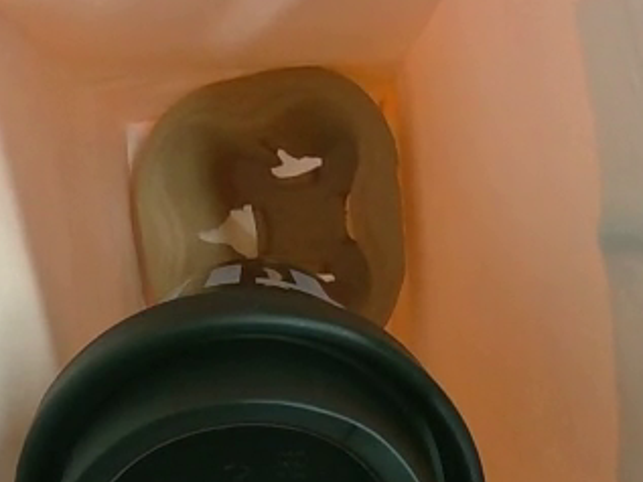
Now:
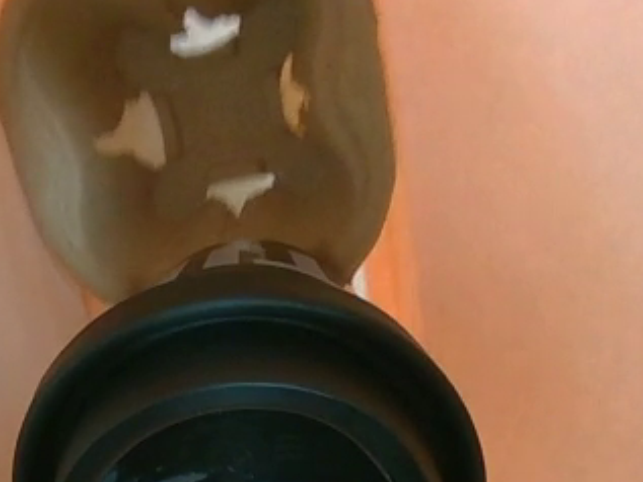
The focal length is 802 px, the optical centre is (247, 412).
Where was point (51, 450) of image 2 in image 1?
moved
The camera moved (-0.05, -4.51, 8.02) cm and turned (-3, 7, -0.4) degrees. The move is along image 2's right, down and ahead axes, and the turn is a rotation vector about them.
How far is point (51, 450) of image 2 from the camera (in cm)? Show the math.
Match in image 1: it moved, so can't triangulate
Depth ≈ 14.0 cm
